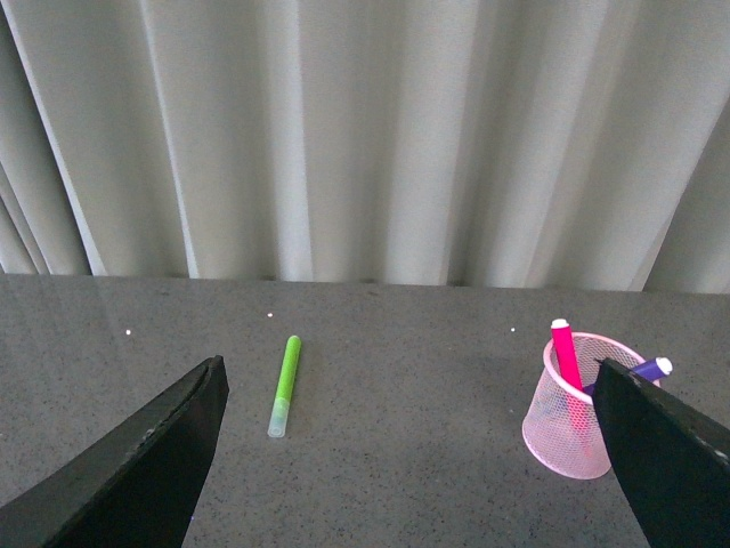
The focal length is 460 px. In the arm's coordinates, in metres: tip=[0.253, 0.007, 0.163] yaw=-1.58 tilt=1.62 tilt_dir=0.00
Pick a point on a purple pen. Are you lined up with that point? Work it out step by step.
Purple pen: at (657, 368)
Going straight down, the gripper lands: below the image
Gap right in the image ≈ 0.230 m
Gap up in the image ≈ 0.209 m
Image right, in the arm's axes = (cos(yaw), sin(yaw)) = (cos(-1.58), sin(-1.58)) = (-0.009, -1.000)
Image up, in the arm's axes = (-sin(yaw), cos(yaw)) = (1.000, -0.009)
Move = gap right · image right + gap up · image up = 0.230 · (-0.009, -1.000) + 0.209 · (1.000, -0.009) = (0.207, -0.232) m
Goal = tip + move = (0.253, 0.007) + (0.207, -0.232) = (0.460, -0.225) m
Distance to move = √(0.207² + (-0.232)²) = 0.311 m
Lined up (within 0.02 m)? 0.311 ≥ 0.02, so no
